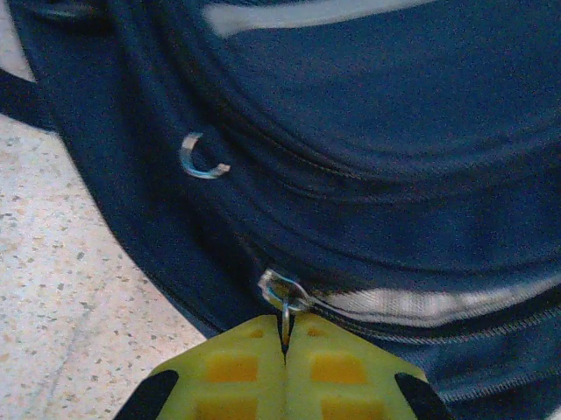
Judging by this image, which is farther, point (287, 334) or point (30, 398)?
point (30, 398)

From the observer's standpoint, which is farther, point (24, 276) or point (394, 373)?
point (24, 276)

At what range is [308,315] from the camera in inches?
3.47

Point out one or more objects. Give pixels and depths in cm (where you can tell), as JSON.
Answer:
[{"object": "big dark navy backpack", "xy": [394, 131]}, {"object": "table", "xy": [52, 288], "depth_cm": 18.2}]

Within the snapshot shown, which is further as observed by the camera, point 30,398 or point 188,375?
point 30,398

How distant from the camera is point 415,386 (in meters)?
0.06

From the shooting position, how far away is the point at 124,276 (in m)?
0.19

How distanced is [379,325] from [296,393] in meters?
0.04

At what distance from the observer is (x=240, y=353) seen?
70 millimetres

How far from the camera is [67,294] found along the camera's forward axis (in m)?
0.18

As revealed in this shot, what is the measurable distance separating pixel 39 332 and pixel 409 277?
0.19 m

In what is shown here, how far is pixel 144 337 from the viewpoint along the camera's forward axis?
194 millimetres

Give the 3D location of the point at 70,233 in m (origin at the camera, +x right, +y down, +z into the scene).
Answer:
(-0.116, 0.013, 0.186)

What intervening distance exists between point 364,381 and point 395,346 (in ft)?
0.12

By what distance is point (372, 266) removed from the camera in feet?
0.29

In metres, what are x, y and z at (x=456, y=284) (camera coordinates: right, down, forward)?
(0.046, 0.020, 0.088)

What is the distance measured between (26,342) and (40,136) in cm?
11.1

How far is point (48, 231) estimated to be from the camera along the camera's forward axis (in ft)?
0.60
